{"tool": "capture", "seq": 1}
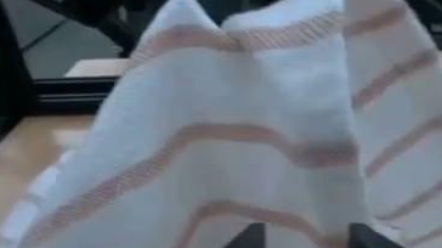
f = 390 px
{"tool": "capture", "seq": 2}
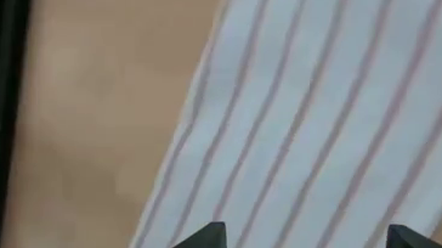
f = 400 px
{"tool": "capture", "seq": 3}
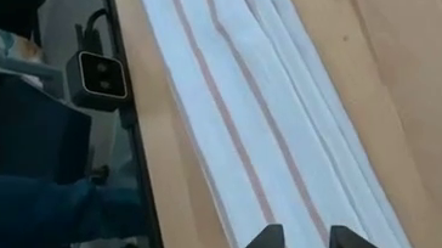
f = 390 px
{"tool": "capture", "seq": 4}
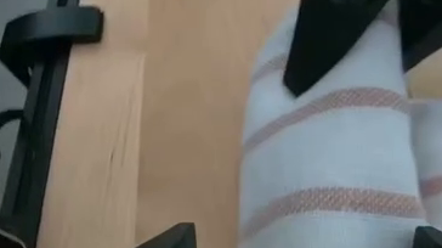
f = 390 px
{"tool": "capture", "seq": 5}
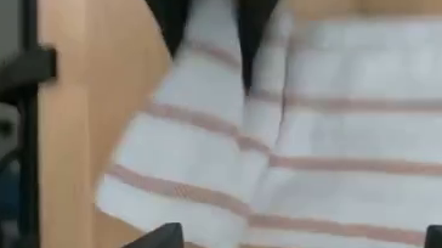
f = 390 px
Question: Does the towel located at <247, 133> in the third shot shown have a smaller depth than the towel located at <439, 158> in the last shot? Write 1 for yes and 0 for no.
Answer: 0

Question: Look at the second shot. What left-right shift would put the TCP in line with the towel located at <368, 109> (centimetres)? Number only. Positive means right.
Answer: 5.9

